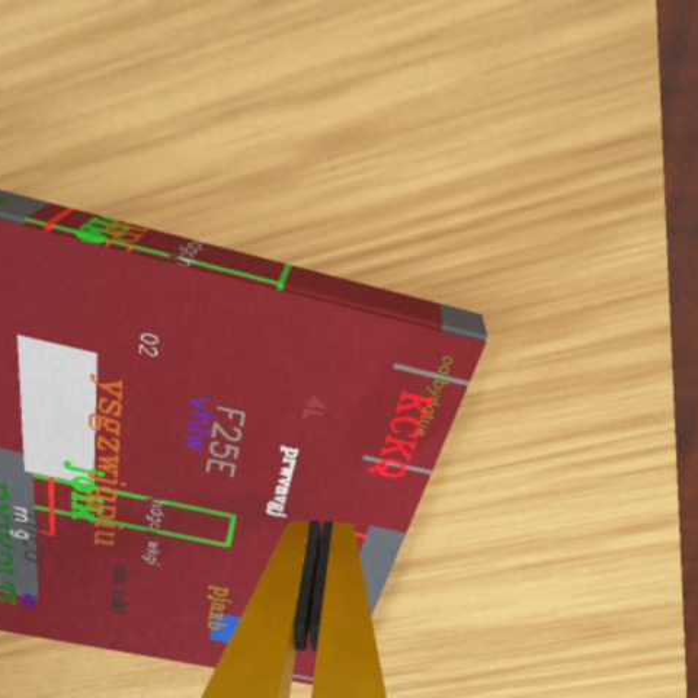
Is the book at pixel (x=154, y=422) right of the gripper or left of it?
Left.
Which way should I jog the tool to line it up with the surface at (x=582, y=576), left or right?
Right.
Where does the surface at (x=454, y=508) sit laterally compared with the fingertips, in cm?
3.0 centimetres to the right.
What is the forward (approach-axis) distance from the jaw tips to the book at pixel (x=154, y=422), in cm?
Approximately 1.0 centimetres.
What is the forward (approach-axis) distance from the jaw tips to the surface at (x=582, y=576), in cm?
Approximately 1.9 centimetres.
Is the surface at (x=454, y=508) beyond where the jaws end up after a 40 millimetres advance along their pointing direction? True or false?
False.
